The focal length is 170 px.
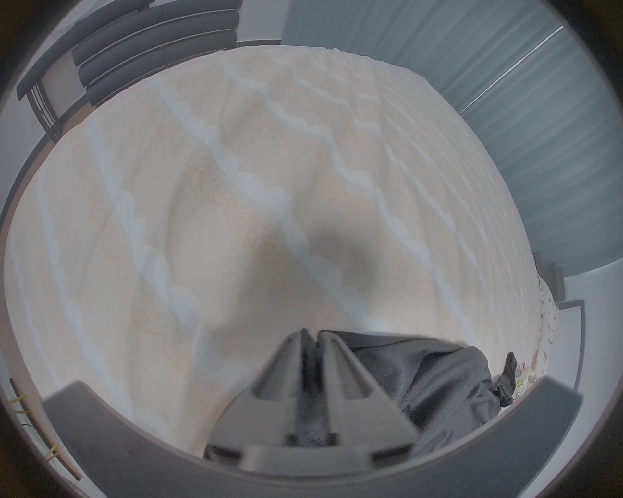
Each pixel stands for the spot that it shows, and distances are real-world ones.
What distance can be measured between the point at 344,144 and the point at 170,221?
15.0 centimetres

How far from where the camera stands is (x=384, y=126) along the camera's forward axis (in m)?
0.17

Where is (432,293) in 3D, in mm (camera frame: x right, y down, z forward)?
(108, 40, 126)

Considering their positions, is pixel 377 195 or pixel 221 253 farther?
pixel 377 195

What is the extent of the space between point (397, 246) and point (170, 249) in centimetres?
15.5

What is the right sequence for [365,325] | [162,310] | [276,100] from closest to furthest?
[162,310]
[365,325]
[276,100]

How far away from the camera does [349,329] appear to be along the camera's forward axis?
9.7 cm

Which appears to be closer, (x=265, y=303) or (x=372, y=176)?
(x=265, y=303)

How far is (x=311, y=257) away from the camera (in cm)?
10.1

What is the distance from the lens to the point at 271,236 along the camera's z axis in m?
0.10

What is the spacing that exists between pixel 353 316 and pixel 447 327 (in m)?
0.11

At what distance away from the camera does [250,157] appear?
0.346 ft

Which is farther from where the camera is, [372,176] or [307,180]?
[372,176]

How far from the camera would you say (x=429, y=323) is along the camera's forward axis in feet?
0.39

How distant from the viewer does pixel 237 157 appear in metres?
0.10

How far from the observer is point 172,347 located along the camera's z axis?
0.210ft

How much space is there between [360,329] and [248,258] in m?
0.08

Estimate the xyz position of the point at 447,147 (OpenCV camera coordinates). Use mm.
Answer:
(269, -199, 241)

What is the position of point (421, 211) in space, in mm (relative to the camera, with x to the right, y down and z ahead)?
(112, -38, 149)

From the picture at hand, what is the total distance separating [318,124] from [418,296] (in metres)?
0.18

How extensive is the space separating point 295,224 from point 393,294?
3.36 inches

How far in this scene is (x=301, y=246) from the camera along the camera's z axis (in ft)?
0.33

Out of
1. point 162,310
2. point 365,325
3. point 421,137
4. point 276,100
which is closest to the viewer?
point 162,310
